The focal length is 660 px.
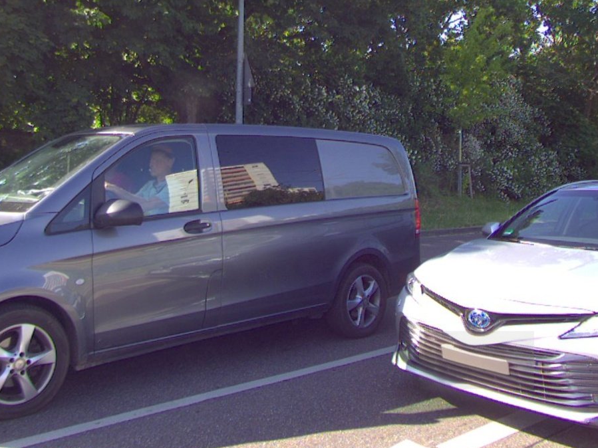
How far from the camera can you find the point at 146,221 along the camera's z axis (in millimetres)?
4511

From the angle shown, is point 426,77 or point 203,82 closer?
point 203,82

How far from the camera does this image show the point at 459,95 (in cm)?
2316

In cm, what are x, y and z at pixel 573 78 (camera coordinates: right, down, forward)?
(1205, -622, 2968)

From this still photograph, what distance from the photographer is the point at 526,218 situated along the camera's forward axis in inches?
218

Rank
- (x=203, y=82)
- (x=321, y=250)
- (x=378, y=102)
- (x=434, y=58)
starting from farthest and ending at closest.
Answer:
(x=434, y=58) > (x=378, y=102) > (x=203, y=82) > (x=321, y=250)

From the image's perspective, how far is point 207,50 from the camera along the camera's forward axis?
16.4m

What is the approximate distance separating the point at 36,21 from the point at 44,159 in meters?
8.08

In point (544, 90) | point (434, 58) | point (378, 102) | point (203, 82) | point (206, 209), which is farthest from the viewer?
point (544, 90)

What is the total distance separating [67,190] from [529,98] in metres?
30.1

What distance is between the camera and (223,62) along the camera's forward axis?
14.7 metres

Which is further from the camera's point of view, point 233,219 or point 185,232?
point 233,219

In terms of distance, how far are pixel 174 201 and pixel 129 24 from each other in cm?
960

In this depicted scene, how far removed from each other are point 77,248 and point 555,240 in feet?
11.1

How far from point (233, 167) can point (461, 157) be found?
19559mm

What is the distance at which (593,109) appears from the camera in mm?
31346

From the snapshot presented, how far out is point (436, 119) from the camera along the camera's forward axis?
2482 cm

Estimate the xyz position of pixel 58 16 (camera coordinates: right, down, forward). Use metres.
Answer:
(-4.81, -3.97, 12.60)

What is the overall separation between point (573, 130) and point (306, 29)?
20.0 meters

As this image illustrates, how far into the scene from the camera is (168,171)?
5.10 meters

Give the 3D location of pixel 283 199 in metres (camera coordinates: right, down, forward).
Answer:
(-0.14, -0.19, 5.29)

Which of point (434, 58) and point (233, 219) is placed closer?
point (233, 219)

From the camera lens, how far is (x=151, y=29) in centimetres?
1303
